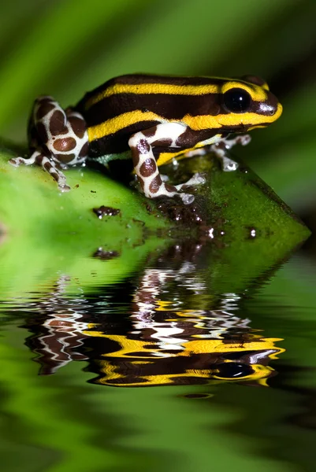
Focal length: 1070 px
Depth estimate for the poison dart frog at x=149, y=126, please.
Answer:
About 9.3 centimetres from the camera.
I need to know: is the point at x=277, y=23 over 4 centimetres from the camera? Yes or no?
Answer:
Yes
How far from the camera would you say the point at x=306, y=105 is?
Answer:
Depth: 9.4 centimetres.
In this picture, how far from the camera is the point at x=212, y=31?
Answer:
The depth is 10.0 centimetres.
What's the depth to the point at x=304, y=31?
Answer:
Roughly 10.0 centimetres.
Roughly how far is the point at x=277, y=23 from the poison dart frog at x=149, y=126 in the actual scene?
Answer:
It's about 1.7 centimetres.
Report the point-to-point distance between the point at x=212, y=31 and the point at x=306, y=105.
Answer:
Around 1.3 centimetres, point to point.
